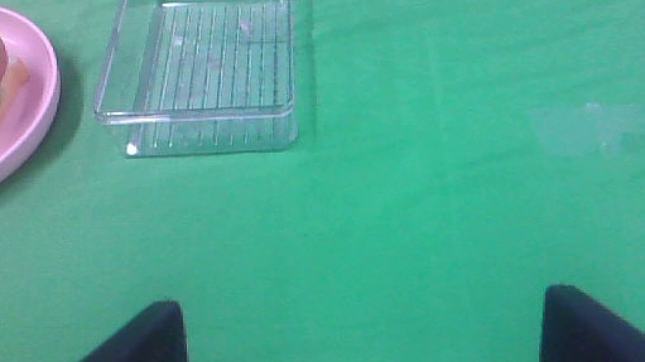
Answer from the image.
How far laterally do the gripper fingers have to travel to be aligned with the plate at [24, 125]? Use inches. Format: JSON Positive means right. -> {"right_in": -9.2}
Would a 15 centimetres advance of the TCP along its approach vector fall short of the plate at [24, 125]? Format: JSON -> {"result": true}
